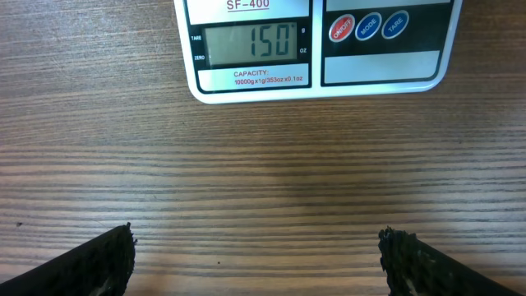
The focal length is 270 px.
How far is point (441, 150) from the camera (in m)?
0.186
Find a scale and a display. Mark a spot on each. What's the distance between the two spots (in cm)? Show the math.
Scale: at (273, 49), depth ≈ 15.1 cm
Display: at (240, 44), depth ≈ 15.0 cm
Gap across the image ≈ 1.9 cm
Depth gap = 15.1 − 15.0 = 0.1 cm
Total distance = √(gap across the image² + depth gap²) = √(1.9² + 0.1²) = 1.9 cm
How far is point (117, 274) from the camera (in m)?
0.086
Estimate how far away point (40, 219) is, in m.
0.211
